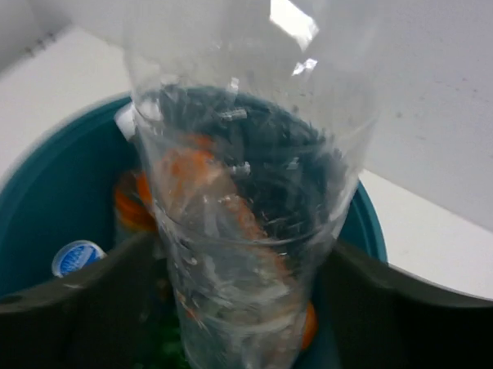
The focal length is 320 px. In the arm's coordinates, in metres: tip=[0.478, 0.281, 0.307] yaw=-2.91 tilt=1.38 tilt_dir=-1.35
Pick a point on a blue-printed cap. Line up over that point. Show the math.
Blue-printed cap: at (77, 257)
Where the gripper would land: (212, 330)
Error right in the image: about -0.095 m
Error up in the image: about 0.012 m
Image right, in the arm's axes = (cos(yaw), sin(yaw)) = (cos(-2.91), sin(-2.91)) = (-0.973, -0.230)
Image up, in the arm's axes = (-sin(yaw), cos(yaw)) = (0.230, -0.973)
Move = error right * image right + error up * image up = -0.095 * (-0.973, -0.230) + 0.012 * (0.230, -0.973) = (0.095, 0.010) m
Goal = tip + move = (0.478, 0.281) + (0.095, 0.010) = (0.573, 0.291) m
Distance to move = sqrt(0.095^2 + 0.010^2) = 0.096 m
Lined up already (within 0.02 m)? 0.096 >= 0.02, so no
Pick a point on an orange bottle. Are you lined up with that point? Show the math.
Orange bottle: at (127, 205)
Where the gripper would land: (212, 330)
Error right in the image: about -0.080 m
Error up in the image: about 0.071 m
Image right, in the arm's axes = (cos(yaw), sin(yaw)) = (cos(-2.91), sin(-2.91)) = (-0.973, -0.230)
Image up, in the arm's axes = (-sin(yaw), cos(yaw)) = (0.230, -0.973)
Move = error right * image right + error up * image up = -0.080 * (-0.973, -0.230) + 0.071 * (0.230, -0.973) = (0.094, -0.051) m
Goal = tip + move = (0.478, 0.281) + (0.094, -0.051) = (0.572, 0.230) m
Distance to move = sqrt(0.094^2 + (-0.051)^2) = 0.107 m
Lined up (within 0.02 m)? 0.107 >= 0.02, so no
